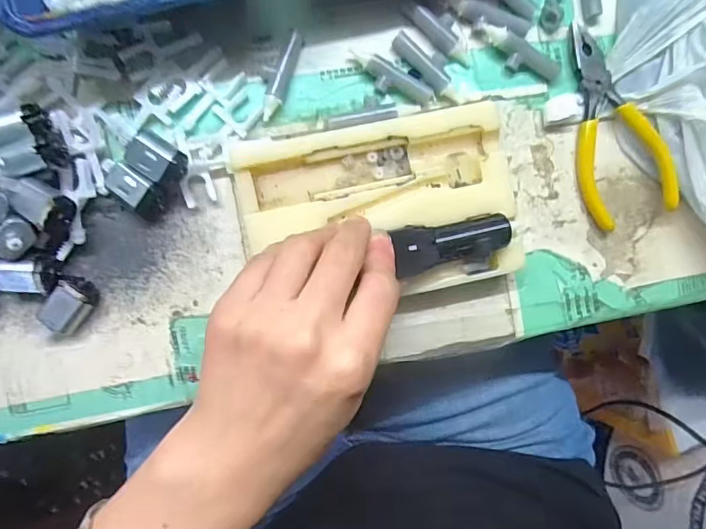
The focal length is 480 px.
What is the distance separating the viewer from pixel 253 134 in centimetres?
25.3

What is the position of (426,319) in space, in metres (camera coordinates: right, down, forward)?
(0.041, 0.031, 0.270)

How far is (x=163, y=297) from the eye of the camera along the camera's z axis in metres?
0.25

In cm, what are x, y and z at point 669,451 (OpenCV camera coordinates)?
(38.4, 22.8, 59.7)

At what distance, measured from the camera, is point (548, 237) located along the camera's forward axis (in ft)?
0.91

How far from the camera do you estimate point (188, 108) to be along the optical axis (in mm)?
247

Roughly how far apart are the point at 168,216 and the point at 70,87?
8.1cm

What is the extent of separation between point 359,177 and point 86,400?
186mm

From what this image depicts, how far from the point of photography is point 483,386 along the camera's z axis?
0.34m

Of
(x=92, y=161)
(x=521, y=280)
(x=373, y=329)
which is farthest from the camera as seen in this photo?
(x=521, y=280)

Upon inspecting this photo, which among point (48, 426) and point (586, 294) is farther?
point (586, 294)

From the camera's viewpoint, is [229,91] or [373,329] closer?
[373,329]

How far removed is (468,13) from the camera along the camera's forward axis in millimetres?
261

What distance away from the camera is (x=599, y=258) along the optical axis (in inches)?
11.13

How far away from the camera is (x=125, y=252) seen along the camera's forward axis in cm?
25.2

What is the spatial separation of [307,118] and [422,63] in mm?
67

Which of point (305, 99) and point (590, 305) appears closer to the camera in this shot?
point (305, 99)

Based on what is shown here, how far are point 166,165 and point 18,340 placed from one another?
123 millimetres

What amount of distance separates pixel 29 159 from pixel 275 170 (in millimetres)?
113

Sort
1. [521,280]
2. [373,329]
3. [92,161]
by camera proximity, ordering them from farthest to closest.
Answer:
[521,280], [92,161], [373,329]

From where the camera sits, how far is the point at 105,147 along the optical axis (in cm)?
24.2

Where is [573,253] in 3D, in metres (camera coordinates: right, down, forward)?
(0.127, -0.006, 0.281)

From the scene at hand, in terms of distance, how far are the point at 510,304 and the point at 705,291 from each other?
0.12m
